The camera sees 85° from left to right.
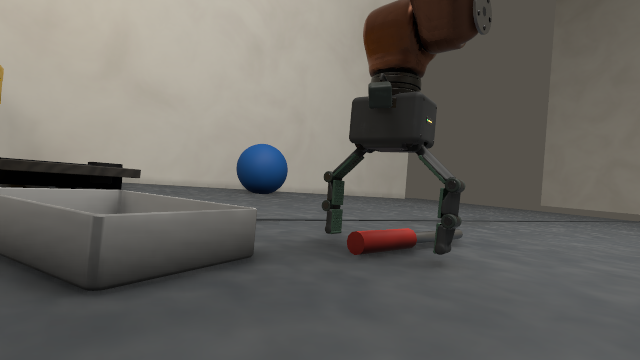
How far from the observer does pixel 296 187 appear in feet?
7.724

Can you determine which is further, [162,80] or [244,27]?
[244,27]

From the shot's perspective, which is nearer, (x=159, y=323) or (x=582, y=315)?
(x=159, y=323)

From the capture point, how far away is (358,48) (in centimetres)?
261.0

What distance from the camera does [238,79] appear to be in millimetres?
2098

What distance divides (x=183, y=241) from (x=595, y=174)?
576.4 cm

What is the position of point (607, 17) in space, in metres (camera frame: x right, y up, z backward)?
(3.827, 2.163, -4.650)

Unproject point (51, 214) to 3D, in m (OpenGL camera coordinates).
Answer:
(-0.189, -0.024, -0.246)

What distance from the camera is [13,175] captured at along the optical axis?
1.069 m

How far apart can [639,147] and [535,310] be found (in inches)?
218.10

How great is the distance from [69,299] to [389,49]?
1.273ft

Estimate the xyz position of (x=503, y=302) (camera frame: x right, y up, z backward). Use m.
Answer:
(0.142, -0.095, -0.271)

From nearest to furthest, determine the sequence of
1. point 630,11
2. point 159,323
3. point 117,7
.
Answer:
point 159,323 → point 117,7 → point 630,11

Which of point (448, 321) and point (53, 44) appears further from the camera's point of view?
point (53, 44)

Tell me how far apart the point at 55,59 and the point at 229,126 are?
0.858 metres

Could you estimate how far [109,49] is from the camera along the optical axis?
1.722m

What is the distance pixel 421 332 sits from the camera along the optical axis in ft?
0.660

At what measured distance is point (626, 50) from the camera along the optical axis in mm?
4461

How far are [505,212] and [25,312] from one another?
2.048 m

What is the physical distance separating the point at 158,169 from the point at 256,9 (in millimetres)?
1132

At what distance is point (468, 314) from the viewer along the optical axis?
23.8 cm

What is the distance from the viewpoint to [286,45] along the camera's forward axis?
7.448 ft

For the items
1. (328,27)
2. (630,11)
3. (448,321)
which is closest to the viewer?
(448,321)
